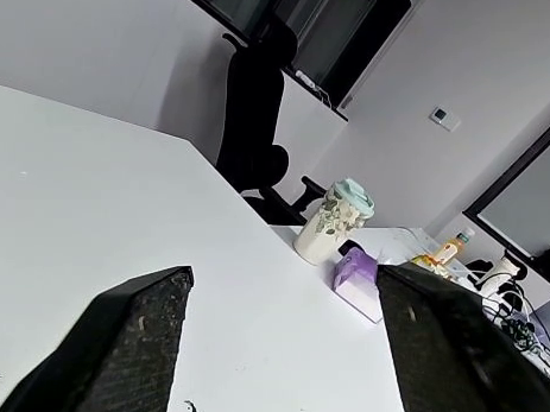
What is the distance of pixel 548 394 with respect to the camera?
50mm

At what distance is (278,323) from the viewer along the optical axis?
42.0cm

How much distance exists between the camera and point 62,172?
409mm

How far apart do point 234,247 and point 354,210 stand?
0.681 feet

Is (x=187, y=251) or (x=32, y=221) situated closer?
(x=32, y=221)

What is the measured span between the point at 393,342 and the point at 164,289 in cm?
5.8

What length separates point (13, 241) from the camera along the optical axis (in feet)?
0.948

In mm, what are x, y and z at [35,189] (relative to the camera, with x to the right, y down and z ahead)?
(-235, -15, 358)

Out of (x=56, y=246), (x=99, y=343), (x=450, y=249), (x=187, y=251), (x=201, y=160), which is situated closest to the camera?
(x=99, y=343)

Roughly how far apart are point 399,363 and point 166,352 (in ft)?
0.182

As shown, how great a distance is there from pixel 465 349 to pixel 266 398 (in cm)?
29.6

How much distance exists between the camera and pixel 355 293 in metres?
0.589

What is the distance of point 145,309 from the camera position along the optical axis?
7.1cm

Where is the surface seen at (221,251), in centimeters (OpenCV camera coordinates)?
(-7.2, 6.1, 48.0)

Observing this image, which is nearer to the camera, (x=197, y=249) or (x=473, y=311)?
(x=473, y=311)

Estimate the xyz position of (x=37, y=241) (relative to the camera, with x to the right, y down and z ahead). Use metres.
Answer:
(-0.201, 0.031, 0.304)

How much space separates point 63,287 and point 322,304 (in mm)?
362

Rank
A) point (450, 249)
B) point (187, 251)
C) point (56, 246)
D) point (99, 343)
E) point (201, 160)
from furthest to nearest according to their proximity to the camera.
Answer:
point (450, 249) → point (201, 160) → point (187, 251) → point (56, 246) → point (99, 343)

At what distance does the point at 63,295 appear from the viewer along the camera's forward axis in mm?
274

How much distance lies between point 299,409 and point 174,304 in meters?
0.292

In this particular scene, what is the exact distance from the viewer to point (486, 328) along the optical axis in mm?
61

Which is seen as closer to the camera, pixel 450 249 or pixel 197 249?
pixel 197 249

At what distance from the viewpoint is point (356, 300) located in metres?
0.591
